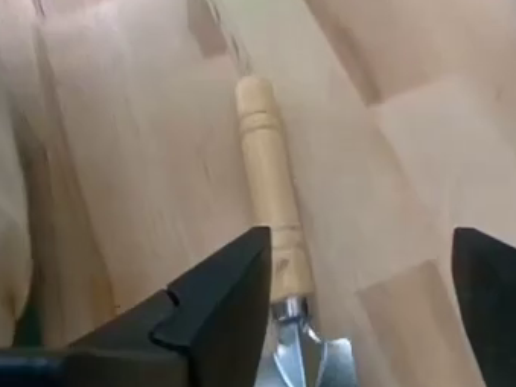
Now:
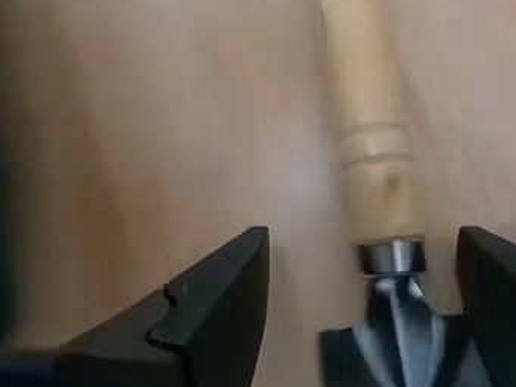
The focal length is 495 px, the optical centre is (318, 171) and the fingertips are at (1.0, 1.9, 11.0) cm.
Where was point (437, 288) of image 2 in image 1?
[323, 328]
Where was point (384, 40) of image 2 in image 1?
[285, 175]
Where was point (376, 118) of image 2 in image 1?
[277, 223]
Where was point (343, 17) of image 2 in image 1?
[259, 162]
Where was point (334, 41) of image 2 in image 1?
[251, 177]
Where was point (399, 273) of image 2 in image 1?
[295, 317]
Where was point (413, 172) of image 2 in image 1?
[302, 255]
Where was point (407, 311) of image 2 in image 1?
[303, 341]
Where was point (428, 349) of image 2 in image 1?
[318, 365]
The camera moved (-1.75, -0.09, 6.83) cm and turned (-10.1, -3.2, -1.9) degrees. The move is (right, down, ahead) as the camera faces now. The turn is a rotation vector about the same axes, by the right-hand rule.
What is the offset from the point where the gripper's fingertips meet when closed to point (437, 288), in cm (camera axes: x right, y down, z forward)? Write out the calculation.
In image 1: (323, 328)
Lens distortion: small
Without the rotation = (323, 328) rotated by (10.1, 3.2, 1.9) degrees = (346, 237)
Disparity in x = 346 − 437 = -91 px
Pixels from centre = 346 − 318 = 28 px
Depth = (focal length × move right − pixels from centre × move ahead) ÷ disparity = (495 × (-1.75) − 28 × 6.83) ÷ (-91) = (-866.25 − 191.24) ÷ (-91) = -1057.49 ÷ (-91) = 11.6 cm
Right of the camera = (x − centre x) × depth ÷ focal length = (437 − 318) × 11.6 ÷ 495 = 2.8 cm
Down from the camera = (y − centre y) × depth ÷ focal length = (288 − 171) × 11.6 ÷ 495 = 2.7 cm
From the fingertips = (right, down, depth) − fingertips = (2.8, 2.7, 11.6) − (1.0, 1.9, 11.0) = (1.8, 0.8, 0.6) cm
Is that point where the fingertips would close? maybe
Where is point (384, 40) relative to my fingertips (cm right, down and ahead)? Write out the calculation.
In image 1: (285, 175)
Lens distortion: small
Without the rotation = (285, 175) rotated by (10.1, 3.2, 1.9) degrees = (314, 86)
Disparity in x = 314 − 384 = -70 px
Pixels from centre = 314 − 318 = -4 px
Depth = (focal length × move right − pixels from centre × move ahead) ÷ disparity = (495 × (-1.75) − (-4) × 6.83) ÷ (-70) = (-866.25 − (-27.32)) ÷ (-70) = -838.93 ÷ (-70) = 12.0 cm
Right of the camera = (x − centre x) × depth ÷ focal length = (384 − 318) × 12.0 ÷ 495 = 1.6 cm
Down from the camera = (y − centre y) × depth ÷ focal length = (40 − 171) × 12.0 ÷ 495 = -3.2 cm
From the fingertips = (right, down, depth) − fingertips = (1.6, -3.2, 12.0) − (1.0, 1.9, 11.0) = (0.6, -5.1, 1.0) cm
Is that point where the fingertips would close? no
